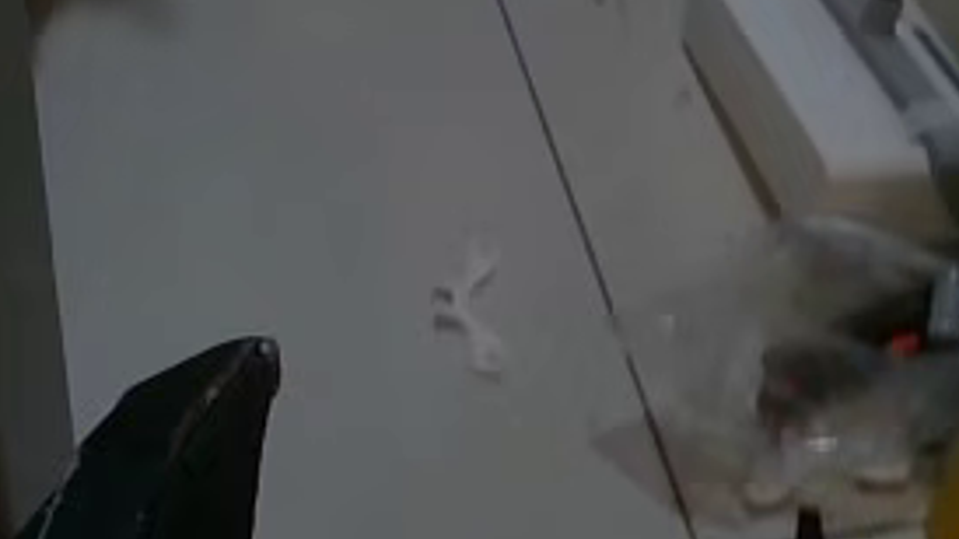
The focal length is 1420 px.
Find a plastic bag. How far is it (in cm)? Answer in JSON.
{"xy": [799, 390], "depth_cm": 89.6}
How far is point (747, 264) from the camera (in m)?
0.976
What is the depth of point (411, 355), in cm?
90.2
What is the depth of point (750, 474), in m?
0.870
